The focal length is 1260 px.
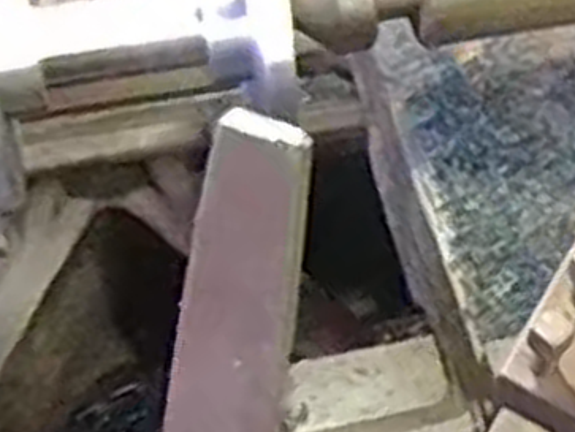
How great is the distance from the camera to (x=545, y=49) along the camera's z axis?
0.841 meters

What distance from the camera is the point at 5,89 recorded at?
0.663m

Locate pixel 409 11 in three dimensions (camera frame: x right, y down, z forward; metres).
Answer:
(0.067, -0.113, 0.684)

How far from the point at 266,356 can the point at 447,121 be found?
0.543 meters

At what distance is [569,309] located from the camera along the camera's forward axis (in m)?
0.521

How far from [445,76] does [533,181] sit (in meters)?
0.100

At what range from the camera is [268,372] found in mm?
288

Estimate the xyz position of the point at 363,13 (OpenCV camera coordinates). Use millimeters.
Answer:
(41, -109, 668)

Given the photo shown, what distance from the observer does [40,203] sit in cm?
96.4

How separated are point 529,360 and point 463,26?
24.8cm

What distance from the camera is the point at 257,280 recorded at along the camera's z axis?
0.909 feet

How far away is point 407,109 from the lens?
2.686 feet

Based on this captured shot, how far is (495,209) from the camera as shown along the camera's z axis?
2.515 ft

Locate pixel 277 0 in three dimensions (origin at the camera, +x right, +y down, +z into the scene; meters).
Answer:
(-0.005, -0.114, 0.664)

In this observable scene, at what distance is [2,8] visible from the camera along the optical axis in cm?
64.8
